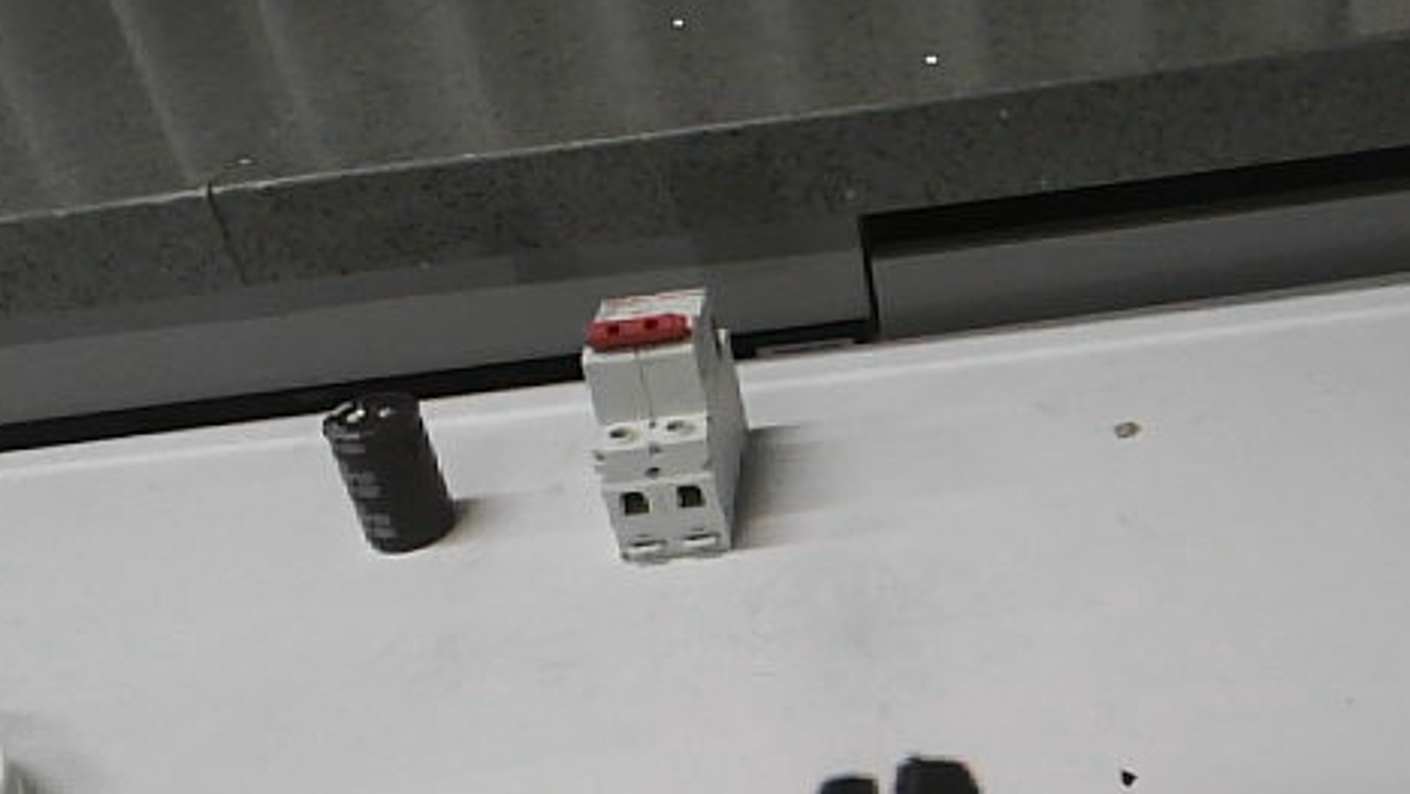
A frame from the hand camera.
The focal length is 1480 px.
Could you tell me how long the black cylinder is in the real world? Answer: 5 centimeters
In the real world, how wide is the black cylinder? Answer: 3 centimeters
